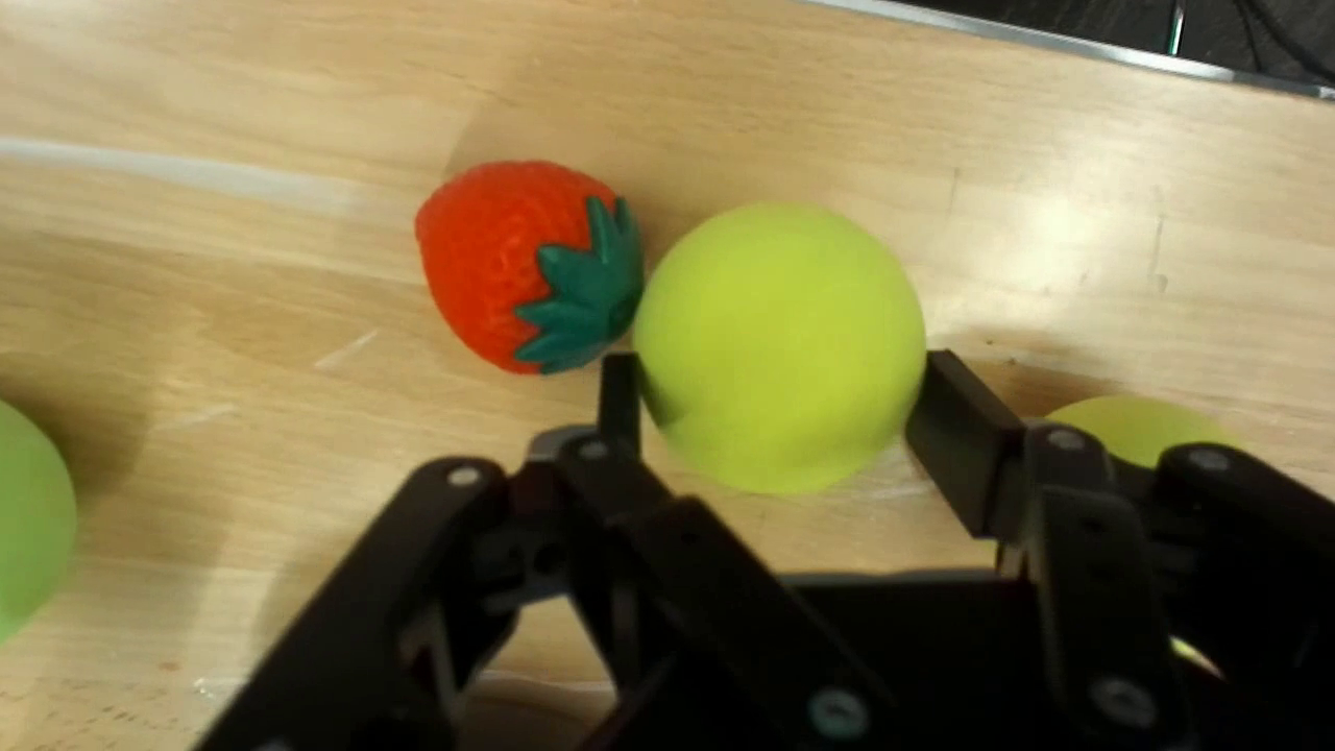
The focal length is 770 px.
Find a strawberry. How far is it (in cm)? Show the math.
Position in the image: (526, 227)
Edges: (510, 162), (559, 370)
Size in pixels = √((559 - 510)² + (370 - 162)²) = 214 px
Real size ≈ 4.1 cm
Distance from the camera = focal length · real size / size in pixels = 770 · 4.1 / 214 = 14.8 cm
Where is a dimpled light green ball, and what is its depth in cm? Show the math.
Position in the image: (780, 340)
Edges: (636, 348), (924, 348)
Size in pixels = 924 - 636 = 288 px
Real size ≈ 5.5 cm
Distance from the camera = focal length · real size / size in pixels = 770 · 5.5 / 288 = 14.7 cm
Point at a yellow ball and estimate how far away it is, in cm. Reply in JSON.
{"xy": [1142, 426], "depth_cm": 16.3}
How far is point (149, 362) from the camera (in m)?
0.185
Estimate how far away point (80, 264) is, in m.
0.177
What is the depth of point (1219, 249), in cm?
18.5
